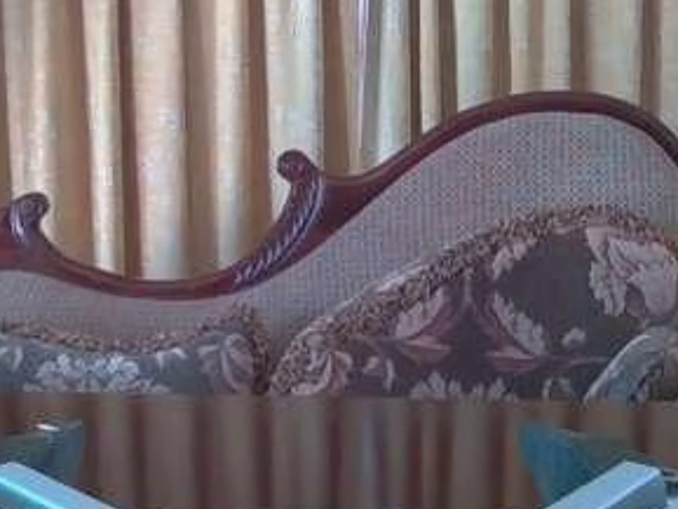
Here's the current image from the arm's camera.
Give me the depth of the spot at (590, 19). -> 92.9 inches
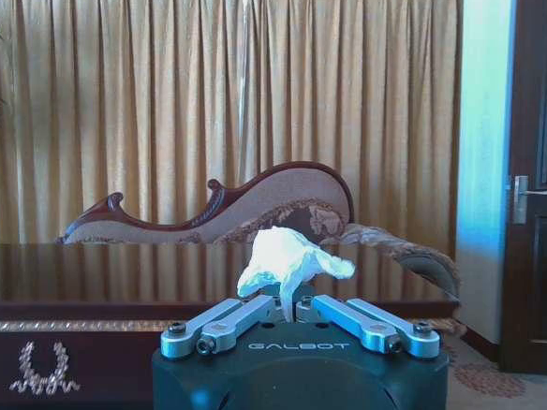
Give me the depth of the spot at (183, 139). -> 103.1 inches
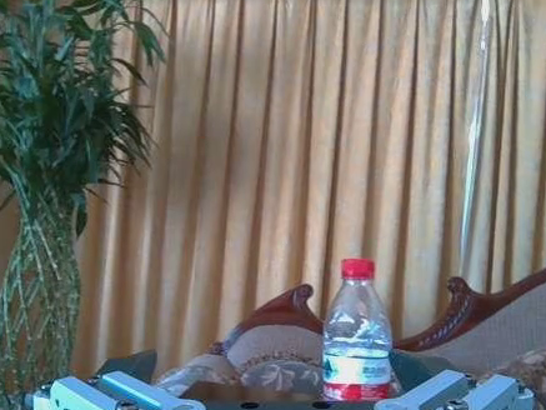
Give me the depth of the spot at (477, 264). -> 91.3 inches
